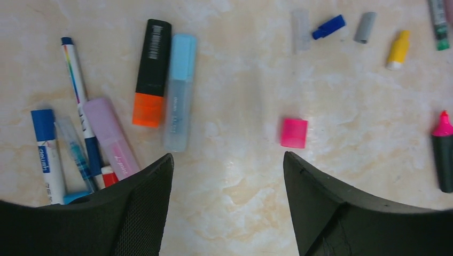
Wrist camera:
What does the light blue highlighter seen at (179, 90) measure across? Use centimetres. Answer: Around 2.4 centimetres across.
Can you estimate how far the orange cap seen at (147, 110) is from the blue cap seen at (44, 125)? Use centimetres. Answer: My estimate is 10.3 centimetres.
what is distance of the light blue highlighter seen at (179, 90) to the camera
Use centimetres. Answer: Estimated at 22.9 centimetres.
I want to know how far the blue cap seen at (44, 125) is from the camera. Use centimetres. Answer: About 22.5 centimetres from the camera.
